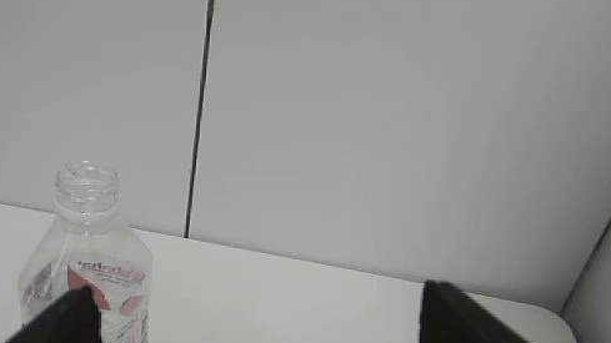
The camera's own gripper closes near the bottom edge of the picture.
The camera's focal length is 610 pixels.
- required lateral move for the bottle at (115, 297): left
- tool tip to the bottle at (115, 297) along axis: 0.16 metres
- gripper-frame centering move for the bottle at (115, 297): 0.07 metres left, 0.10 metres down
